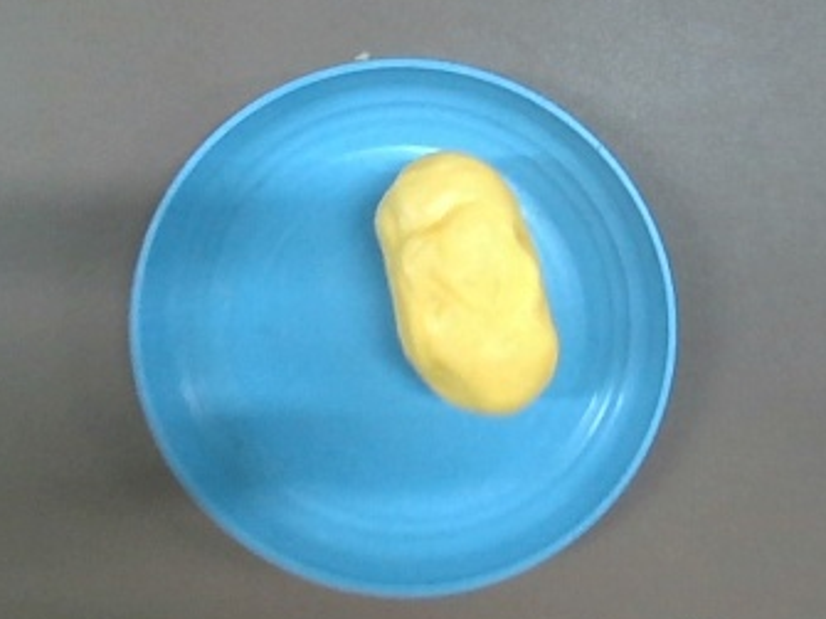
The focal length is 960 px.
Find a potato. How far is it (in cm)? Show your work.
Location: (464, 272)
Opposite edges: (433, 153), (497, 412)
Apparent span = √((497 - 433)² + (412 - 153)²) = 267 px
Actual span ≈ 8.9 cm
Distance from the camera = focal length × actual span / apparent span = 960 × 8.9 / 267 = 32.0 cm
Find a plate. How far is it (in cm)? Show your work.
Location: (294, 420)
Opposite edges: (131, 327), (676, 327)
Apparent span = 676 - 131 = 545 px
Actual span ≈ 19.9 cm
Distance from the camera = focal length × actual span / apparent span = 960 × 19.9 / 545 = 35.1 cm
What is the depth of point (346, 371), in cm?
36.5
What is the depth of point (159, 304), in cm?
35.0
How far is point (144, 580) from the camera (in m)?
0.386
